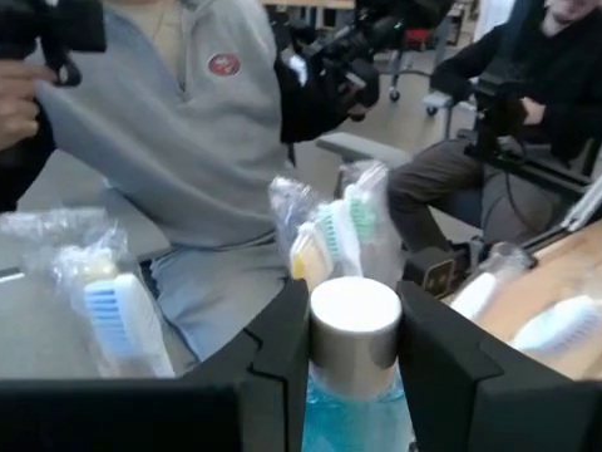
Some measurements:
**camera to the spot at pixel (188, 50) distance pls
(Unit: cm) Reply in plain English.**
The picture puts the spot at pixel (188, 50) at a depth of 66.4 cm.

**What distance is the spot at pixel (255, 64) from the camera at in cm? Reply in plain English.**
The spot at pixel (255, 64) appears at a camera distance of 71.5 cm.

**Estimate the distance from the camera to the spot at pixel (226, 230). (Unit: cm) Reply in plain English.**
The distance between the camera and the spot at pixel (226, 230) comes out to 79.0 cm.

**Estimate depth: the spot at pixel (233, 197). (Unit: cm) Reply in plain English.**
Measured from the camera, the spot at pixel (233, 197) is 77.0 cm away.

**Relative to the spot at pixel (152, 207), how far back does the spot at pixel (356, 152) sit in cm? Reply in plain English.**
The difference in camera distance, the spot at pixel (356, 152) minus the spot at pixel (152, 207), is 20.3 cm.

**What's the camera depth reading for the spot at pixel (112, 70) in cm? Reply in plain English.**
The spot at pixel (112, 70) is at a depth of 63.2 cm.

